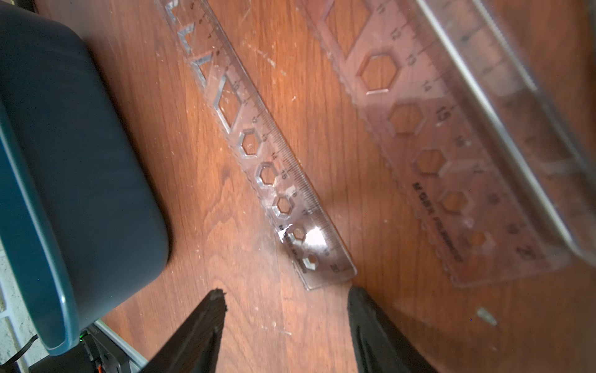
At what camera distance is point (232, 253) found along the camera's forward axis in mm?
129

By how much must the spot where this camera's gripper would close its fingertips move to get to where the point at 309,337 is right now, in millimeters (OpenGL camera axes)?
(9, -25, -16)

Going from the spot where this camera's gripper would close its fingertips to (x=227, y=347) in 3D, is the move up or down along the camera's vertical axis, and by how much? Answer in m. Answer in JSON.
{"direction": "down", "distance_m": 0.059}

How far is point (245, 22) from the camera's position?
0.316 feet

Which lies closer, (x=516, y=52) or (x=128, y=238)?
(x=516, y=52)

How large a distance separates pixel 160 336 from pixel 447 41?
28.5 centimetres

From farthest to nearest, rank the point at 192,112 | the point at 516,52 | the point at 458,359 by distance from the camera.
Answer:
the point at 192,112, the point at 458,359, the point at 516,52

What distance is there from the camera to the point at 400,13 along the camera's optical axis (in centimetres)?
6.8

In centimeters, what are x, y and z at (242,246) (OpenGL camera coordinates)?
(-2.8, -3.4, -12.4)

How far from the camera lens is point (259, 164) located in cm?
10.7

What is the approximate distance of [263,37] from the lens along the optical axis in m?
0.093

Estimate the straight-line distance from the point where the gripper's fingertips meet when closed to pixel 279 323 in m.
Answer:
0.035

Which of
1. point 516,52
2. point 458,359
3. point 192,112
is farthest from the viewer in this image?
point 192,112

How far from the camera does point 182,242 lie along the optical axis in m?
0.154

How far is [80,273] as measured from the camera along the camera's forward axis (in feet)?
0.341

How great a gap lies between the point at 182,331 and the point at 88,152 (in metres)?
0.125

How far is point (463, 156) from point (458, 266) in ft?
0.116

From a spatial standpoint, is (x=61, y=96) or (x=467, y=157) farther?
(x=61, y=96)

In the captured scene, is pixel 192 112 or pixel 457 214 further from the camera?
pixel 192 112

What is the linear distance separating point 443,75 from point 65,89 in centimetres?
20.5

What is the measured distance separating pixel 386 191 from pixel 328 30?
6.1 cm

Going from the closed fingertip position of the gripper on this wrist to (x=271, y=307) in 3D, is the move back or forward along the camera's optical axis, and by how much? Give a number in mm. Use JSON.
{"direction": "forward", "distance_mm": 26}

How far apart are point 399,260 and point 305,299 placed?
52 millimetres

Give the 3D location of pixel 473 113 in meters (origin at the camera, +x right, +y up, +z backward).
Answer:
(0.056, 0.020, -0.063)

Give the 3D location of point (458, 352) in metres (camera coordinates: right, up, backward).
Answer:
(0.062, -0.058, -0.077)

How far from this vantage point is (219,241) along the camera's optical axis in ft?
0.438

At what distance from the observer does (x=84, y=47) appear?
163 millimetres
